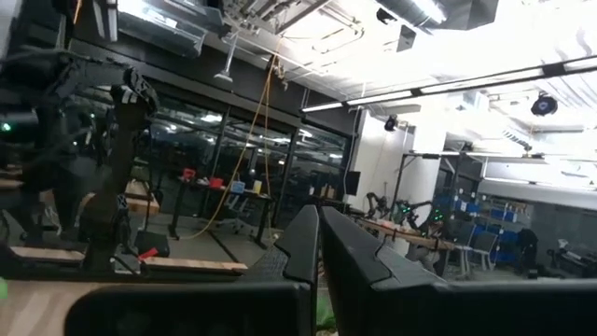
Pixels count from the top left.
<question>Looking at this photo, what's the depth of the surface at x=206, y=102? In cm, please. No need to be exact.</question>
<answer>It's 440 cm away.</answer>
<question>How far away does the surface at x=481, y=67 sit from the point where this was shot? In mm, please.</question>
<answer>The camera is 3128 mm from the surface at x=481, y=67.</answer>
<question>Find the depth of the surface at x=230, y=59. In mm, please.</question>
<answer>I'd estimate 4467 mm.</answer>
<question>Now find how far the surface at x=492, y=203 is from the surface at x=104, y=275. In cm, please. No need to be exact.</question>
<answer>I get 529 cm.</answer>
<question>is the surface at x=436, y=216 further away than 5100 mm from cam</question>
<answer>Nope</answer>
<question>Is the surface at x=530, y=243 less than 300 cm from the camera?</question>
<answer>Nope</answer>
